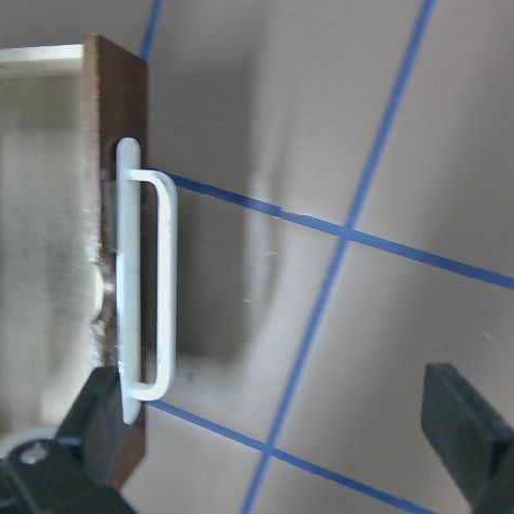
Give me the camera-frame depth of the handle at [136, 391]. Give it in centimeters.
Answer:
36.4 cm
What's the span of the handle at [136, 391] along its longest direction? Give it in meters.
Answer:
0.164 m
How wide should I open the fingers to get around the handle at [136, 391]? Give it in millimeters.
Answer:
39 mm
